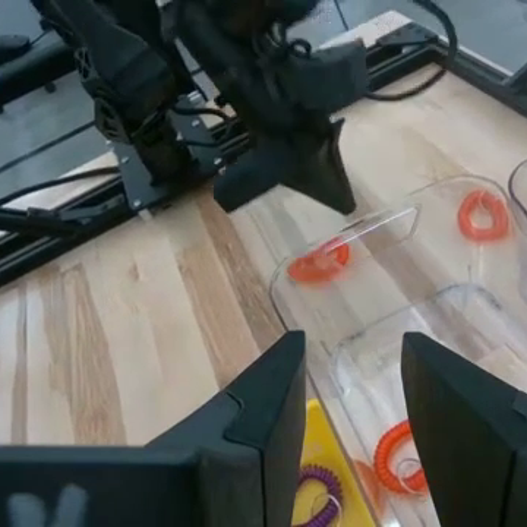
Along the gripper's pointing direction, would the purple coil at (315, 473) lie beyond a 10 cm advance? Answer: Yes.
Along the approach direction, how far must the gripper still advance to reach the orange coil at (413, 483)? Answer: 14.3 cm.
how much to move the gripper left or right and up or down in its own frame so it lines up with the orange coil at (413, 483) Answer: Right 5.7 cm, down 18.4 cm.
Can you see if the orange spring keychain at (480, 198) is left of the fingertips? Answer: No.
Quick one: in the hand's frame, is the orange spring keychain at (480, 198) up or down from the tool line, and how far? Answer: Down 4.1 cm.
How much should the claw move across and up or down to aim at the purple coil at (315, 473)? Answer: Left 0.7 cm, down 19.1 cm.
